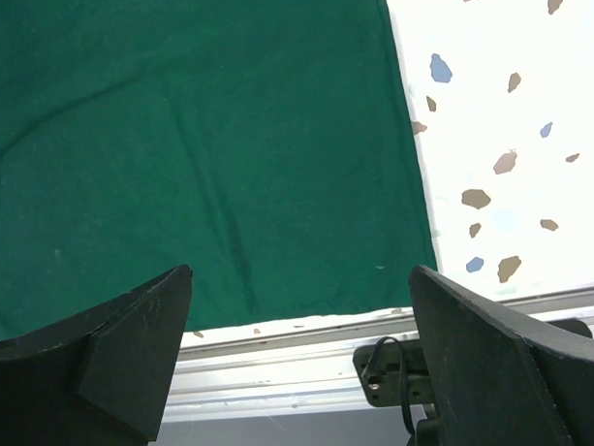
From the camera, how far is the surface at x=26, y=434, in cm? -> 6.4 cm
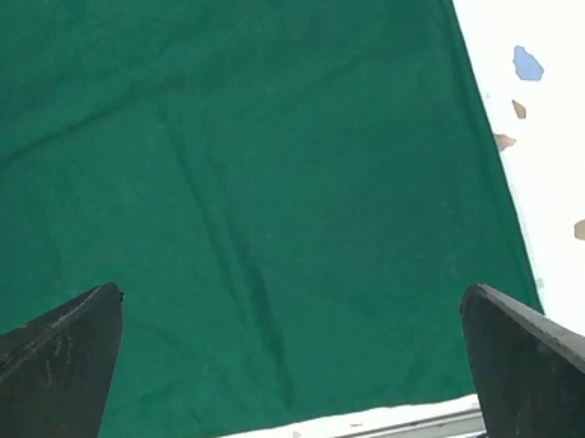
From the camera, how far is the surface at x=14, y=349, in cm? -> 9.9 cm
